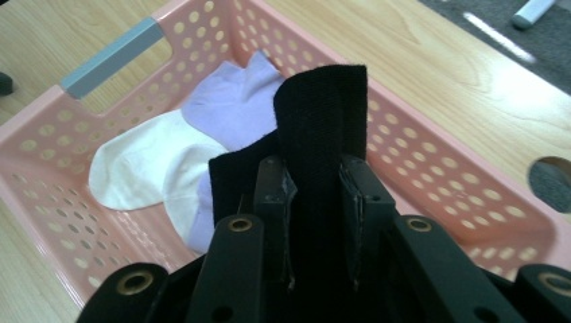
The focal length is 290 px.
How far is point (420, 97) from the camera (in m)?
0.275
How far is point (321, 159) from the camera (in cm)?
9.3
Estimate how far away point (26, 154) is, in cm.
19.9
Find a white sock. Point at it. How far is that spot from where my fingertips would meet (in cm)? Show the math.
Where the fingertips would meet: at (308, 178), depth: about 11.2 cm
White sock: at (133, 158), depth: about 25.4 cm
Ahead = object depth - fingertip depth = 25.4 - 11.2 = 14.2 cm
Right of the fingertips: about -14.1 cm
Down from the fingertips: about -0.9 cm
Total distance = sqrt(ahead^2 + right^2 + down^2) = sqrt(14.2^2 + (-14.1)^2 + (-0.9)^2) = 20.0 cm
